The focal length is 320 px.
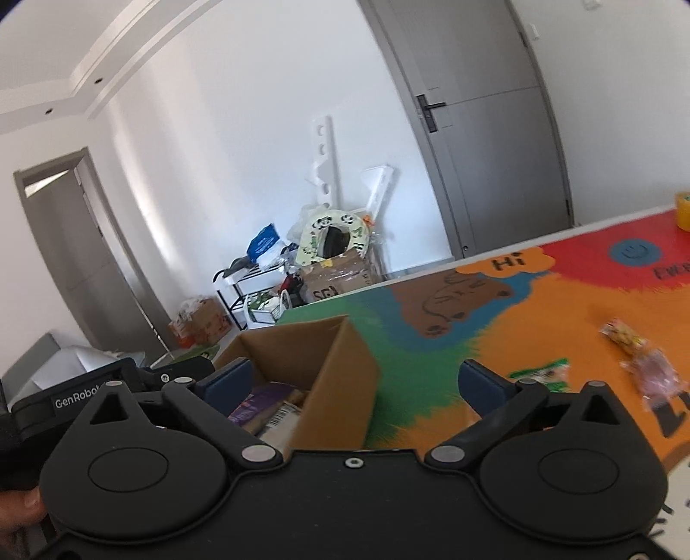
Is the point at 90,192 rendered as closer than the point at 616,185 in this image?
No

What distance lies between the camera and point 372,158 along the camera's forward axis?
1774 mm

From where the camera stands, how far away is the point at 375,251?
1907mm

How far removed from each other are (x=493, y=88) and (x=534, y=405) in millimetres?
1935

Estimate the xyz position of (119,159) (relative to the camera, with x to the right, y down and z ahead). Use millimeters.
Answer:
(-1963, -1040, 2013)

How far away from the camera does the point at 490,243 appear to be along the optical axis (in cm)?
189.8

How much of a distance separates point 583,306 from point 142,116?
9.027 ft

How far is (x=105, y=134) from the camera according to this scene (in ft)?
6.284

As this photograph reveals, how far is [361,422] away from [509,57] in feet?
6.480

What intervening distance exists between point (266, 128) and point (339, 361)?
190.2cm

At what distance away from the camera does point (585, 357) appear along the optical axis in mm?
258

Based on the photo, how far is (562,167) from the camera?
155.5cm

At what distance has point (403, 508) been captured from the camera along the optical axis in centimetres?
4.3

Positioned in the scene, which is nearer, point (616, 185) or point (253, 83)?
point (616, 185)

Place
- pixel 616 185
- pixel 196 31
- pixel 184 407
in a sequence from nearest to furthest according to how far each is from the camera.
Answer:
pixel 184 407 → pixel 616 185 → pixel 196 31

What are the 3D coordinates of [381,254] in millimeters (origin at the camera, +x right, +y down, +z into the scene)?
(174, -186, 2045)

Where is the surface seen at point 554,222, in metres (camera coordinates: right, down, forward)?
(1.273, -0.393, 1.747)

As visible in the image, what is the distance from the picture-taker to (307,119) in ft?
5.637

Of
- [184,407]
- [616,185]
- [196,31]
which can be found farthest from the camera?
[196,31]

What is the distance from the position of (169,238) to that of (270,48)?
5.369 feet

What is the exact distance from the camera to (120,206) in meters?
2.132

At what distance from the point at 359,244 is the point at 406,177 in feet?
1.646

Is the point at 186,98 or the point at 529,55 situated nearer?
the point at 529,55
